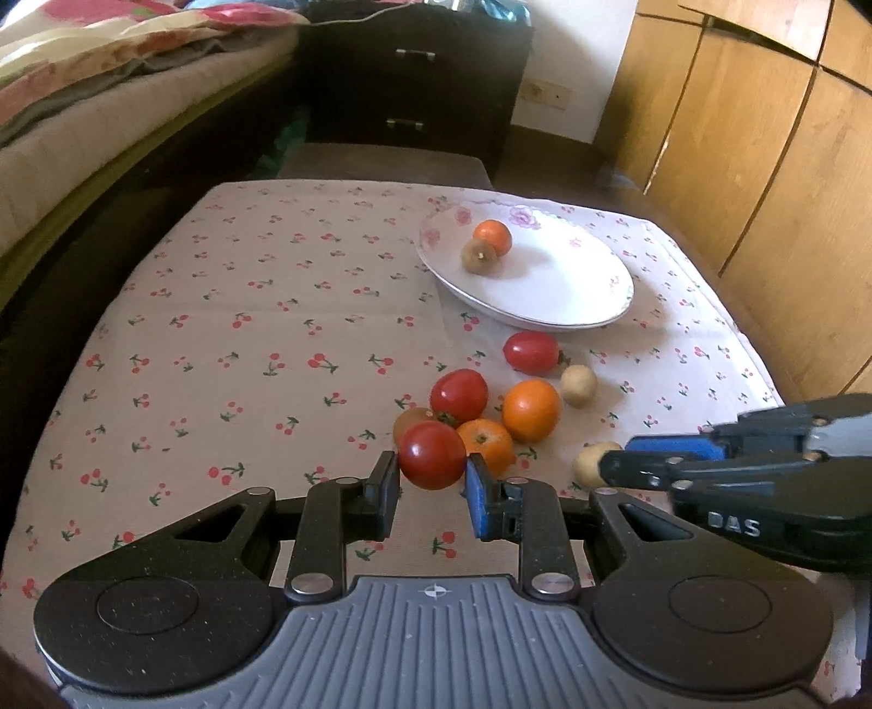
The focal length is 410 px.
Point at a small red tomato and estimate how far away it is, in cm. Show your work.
Pixel: (531, 353)
Endpoints: (519, 332), (546, 374)
Span in pixels = sqrt((546 - 519)^2 + (374 - 332)^2) = 50 px
Actual span ≈ 3.3 cm
Distance = focal length * actual span / span in pixels = 410 * 3.3 / 50 = 27.1 cm
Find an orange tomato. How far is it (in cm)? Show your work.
Pixel: (531, 404)
Endpoints: (514, 387), (549, 433)
Span in pixels = sqrt((549 - 514)^2 + (433 - 387)^2) = 58 px
Actual span ≈ 3.3 cm
Distance = focal length * actual span / span in pixels = 410 * 3.3 / 58 = 23.3 cm
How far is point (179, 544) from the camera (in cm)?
6.3
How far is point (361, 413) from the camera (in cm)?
22.7
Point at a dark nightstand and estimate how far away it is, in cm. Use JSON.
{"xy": [431, 77], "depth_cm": 82.8}
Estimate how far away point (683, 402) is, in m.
0.27
